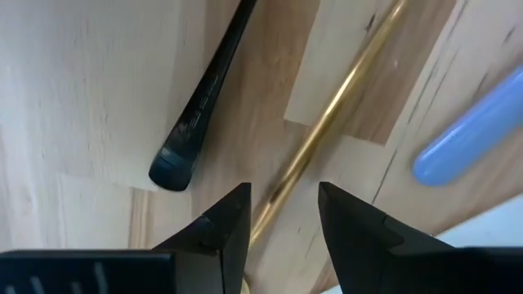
Input: Is my end effector aligned on the black handle at (204, 97) inside 24 mm? (yes/no)
Output: No.
Input: How far off is the gold handle at (328, 122) from the hand's fingertips, in mm?
Output: That's about 34 mm.
Input: Please say whether the lilac handle at (473, 140) lies to the right of the robot's hand. (yes/no)
Output: Yes.
Input: Tell me the distance from the viewpoint to the black handle at (204, 97). In mm, please.
Output: Around 97 mm.
